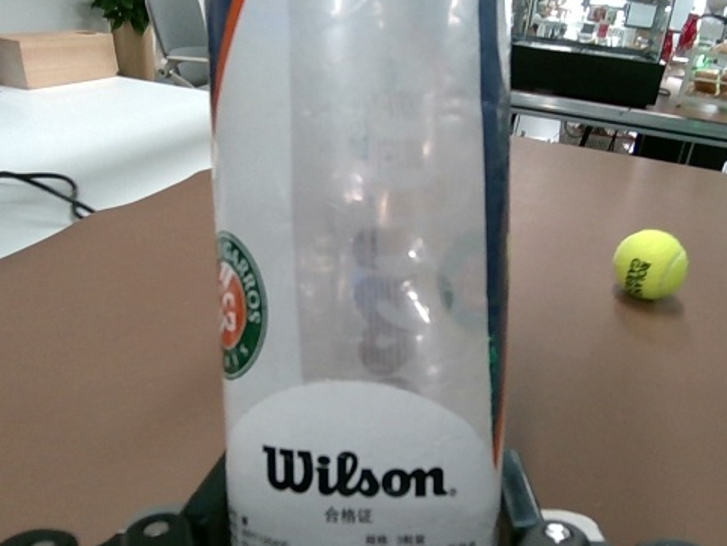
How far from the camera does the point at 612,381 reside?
43.7 centimetres

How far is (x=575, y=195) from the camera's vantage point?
2.762ft

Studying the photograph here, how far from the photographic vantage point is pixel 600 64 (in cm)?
169.5

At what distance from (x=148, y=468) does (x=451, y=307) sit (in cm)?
28.9

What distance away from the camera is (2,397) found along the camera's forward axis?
38.5 cm

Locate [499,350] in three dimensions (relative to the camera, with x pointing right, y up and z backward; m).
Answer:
(0.027, -0.015, -0.112)

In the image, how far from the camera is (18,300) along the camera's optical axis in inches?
19.30

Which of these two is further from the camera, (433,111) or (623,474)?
(623,474)

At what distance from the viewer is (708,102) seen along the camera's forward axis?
1.76 metres

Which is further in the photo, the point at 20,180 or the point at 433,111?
the point at 20,180

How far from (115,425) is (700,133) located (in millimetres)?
1728

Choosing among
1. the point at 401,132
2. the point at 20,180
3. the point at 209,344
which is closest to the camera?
the point at 401,132

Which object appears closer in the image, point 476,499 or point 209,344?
point 476,499

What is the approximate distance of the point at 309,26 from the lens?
0.10 m

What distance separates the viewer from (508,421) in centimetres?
39.1

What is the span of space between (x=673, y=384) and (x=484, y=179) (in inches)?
16.17

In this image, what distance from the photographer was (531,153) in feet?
3.42

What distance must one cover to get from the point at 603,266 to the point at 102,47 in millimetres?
1197

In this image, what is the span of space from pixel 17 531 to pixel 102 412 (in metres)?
0.09

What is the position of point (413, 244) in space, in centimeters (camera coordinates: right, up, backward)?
(0.9, 0.5, -10.3)

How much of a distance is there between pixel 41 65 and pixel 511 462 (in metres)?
1.33

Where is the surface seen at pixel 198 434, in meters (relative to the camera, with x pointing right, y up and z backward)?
(-0.100, -0.099, -0.365)

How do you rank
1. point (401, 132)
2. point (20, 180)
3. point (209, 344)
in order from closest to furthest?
1. point (401, 132)
2. point (209, 344)
3. point (20, 180)
